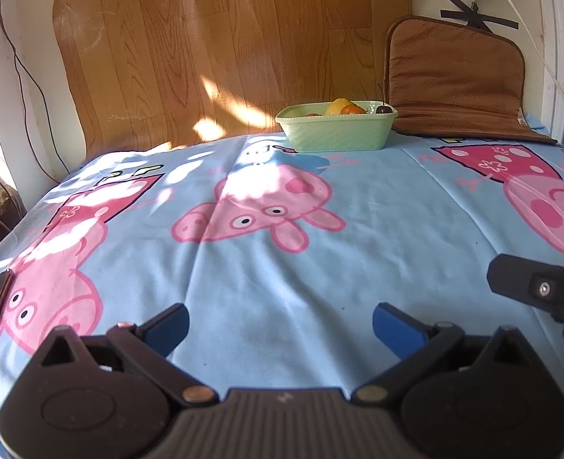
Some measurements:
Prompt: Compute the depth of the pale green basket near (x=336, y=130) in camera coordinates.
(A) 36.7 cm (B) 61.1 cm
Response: (A) 36.7 cm

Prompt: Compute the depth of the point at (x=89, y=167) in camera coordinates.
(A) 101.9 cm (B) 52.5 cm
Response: (B) 52.5 cm

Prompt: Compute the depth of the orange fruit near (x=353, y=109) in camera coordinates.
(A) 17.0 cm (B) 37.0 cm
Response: (B) 37.0 cm

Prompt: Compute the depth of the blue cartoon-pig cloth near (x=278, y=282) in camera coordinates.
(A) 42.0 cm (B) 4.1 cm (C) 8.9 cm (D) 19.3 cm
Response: (D) 19.3 cm

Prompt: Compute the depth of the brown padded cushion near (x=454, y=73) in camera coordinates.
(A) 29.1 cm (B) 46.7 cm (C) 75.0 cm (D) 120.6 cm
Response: (B) 46.7 cm

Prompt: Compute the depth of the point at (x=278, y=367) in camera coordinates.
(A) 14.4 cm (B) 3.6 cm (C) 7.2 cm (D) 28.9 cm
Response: (A) 14.4 cm

